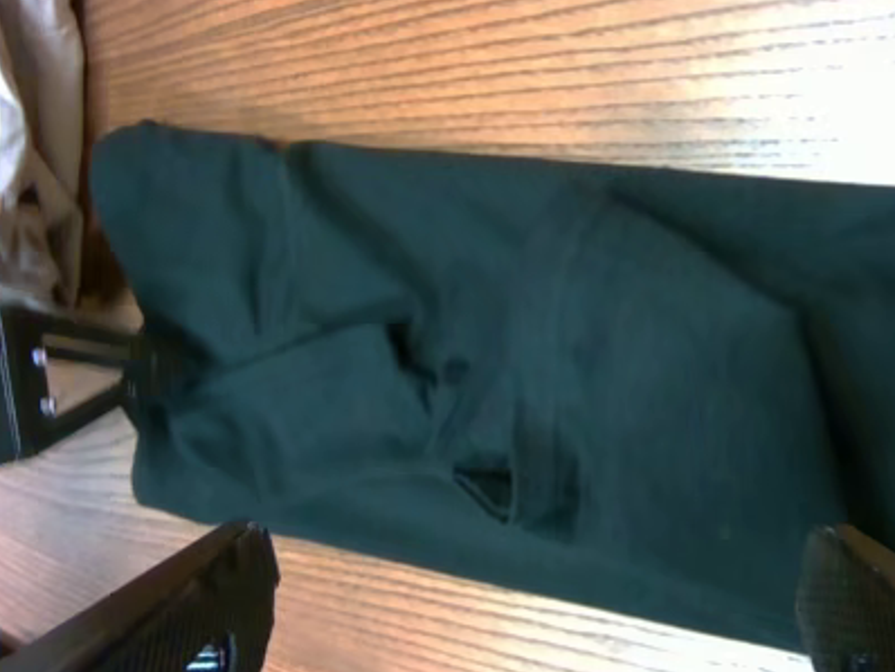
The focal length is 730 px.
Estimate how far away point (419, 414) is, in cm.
32.2
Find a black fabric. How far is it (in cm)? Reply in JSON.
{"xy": [574, 374], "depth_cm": 25.7}
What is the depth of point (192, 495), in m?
0.385
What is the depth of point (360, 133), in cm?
35.5
